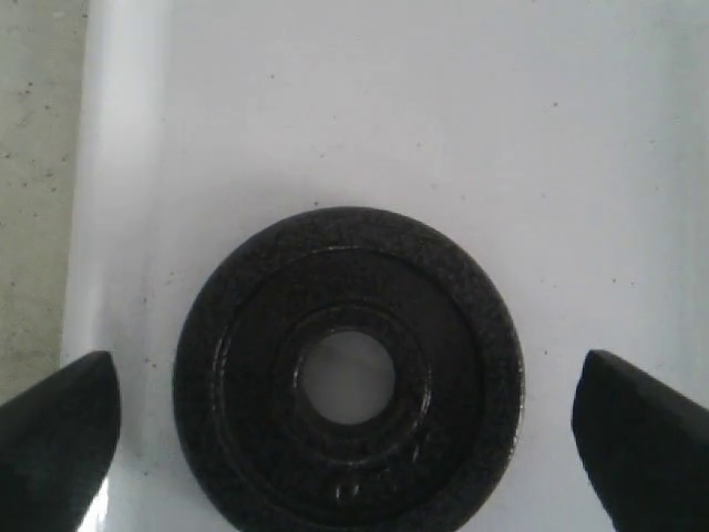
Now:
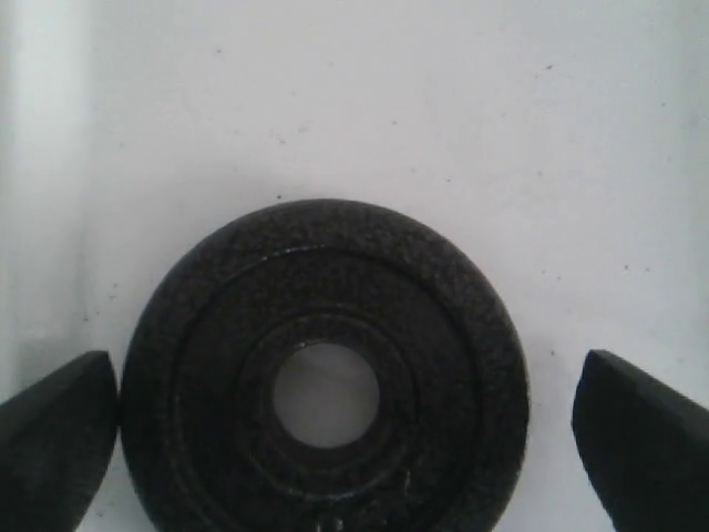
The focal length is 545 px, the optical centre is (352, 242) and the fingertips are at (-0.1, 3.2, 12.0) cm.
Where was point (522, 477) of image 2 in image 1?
[514, 456]
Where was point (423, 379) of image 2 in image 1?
[434, 366]
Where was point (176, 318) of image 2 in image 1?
[226, 303]
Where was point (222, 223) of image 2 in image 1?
[269, 223]
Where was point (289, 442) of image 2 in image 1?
[316, 417]
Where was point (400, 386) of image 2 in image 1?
[414, 370]
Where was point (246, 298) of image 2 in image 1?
[286, 289]
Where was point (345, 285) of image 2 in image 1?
[371, 281]
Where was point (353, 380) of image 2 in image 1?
[373, 365]
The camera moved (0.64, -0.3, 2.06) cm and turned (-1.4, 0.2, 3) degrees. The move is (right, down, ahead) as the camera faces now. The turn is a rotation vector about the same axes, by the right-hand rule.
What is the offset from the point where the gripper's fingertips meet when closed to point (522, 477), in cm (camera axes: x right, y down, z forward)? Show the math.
Same point in image 1: (514, 456)
Lens distortion: small
Corrected for the turn = (514, 456) rotated by (1.4, -0.2, -3) degrees = (521, 432)
Shift in y = 432 − 477 = -45 px
Pixels from centre = 432 − 242 = 190 px
Depth = (focal length × move down − pixels from centre × move ahead) / shift = (545 × (-0.3) − 190 × 2.06) / (-45) = (-163.5 − 391.4) / (-45) = -554.9 / (-45) = 12.3 cm
Right of the camera = (x − centre x) × depth / focal length = (522 − 352) × 12.3 / 545 = 3.8 cm
Down from the camera = (y − centre y) × depth / focal length = (477 − 242) × 12.3 / 545 = 5.3 cm
From the fingertips = (right, down, depth) − fingertips = (3.8, 5.3, 12.3) − (-0.1, 3.2, 12.0) = (3.9, 2.1, 0.3) cm
Between the fingers? no
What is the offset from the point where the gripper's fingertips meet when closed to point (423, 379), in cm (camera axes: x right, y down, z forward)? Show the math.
Same point in image 1: (434, 366)
Lens distortion: small
Corrected for the turn = (434, 366) rotated by (1.4, -0.2, -3) degrees = (438, 348)
Shift in y = 348 − 379 = -31 px
Pixels from centre = 348 − 242 = 106 px
Depth = (focal length × move down − pixels from centre × move ahead) / shift = (545 × (-0.3) − 106 × 2.06) / (-31) = (-163.5 − 218.36) / (-31) = -381.86 / (-31) = 12.3 cm
Right of the camera = (x − centre x) × depth / focal length = (423 − 352) × 12.3 / 545 = 1.6 cm
Down from the camera = (y − centre y) × depth / focal length = (379 − 242) × 12.3 / 545 = 3.1 cm
From the fingertips = (right, down, depth) − fingertips = (1.6, 3.1, 12.3) − (-0.1, 3.2, 12.0) = (1.7, -0.1, 0.3) cm
Between the fingers? yes
